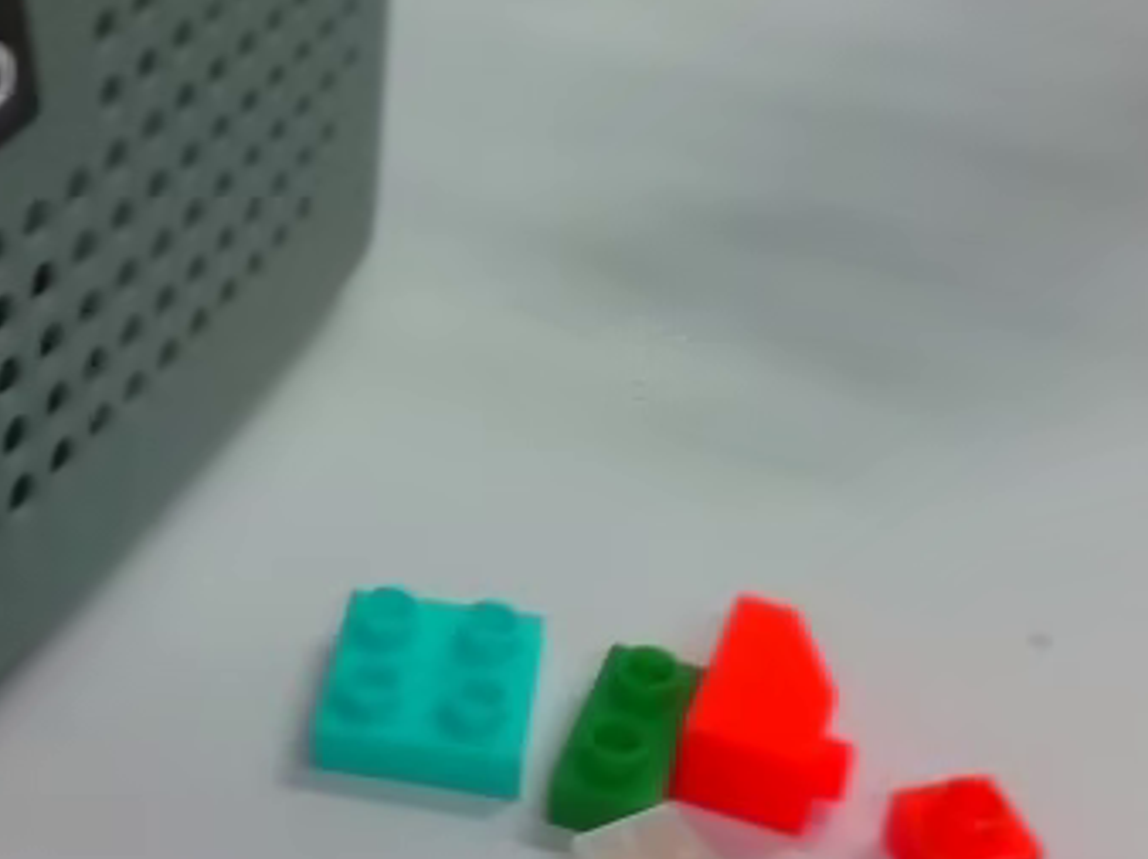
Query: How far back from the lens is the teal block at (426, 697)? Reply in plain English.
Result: I'd say 31.0 cm.
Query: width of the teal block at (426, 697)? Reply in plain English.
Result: Around 3.1 cm, I'd say.
